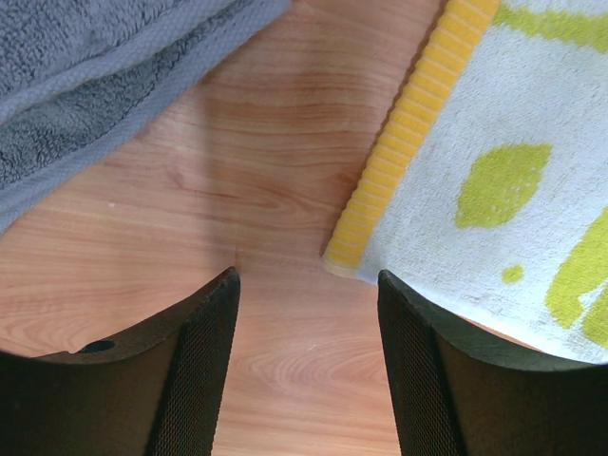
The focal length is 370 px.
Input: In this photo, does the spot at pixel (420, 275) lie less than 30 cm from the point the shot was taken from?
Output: yes
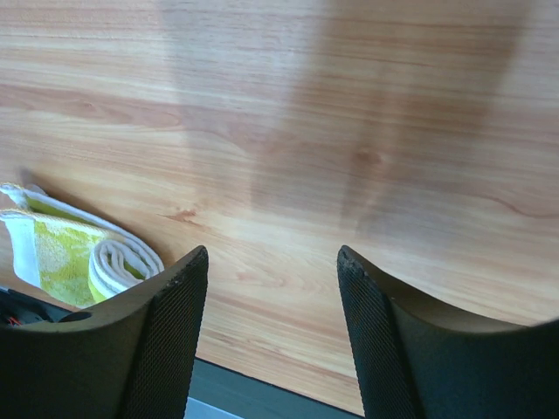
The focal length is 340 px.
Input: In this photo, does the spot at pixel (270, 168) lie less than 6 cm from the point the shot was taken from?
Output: no
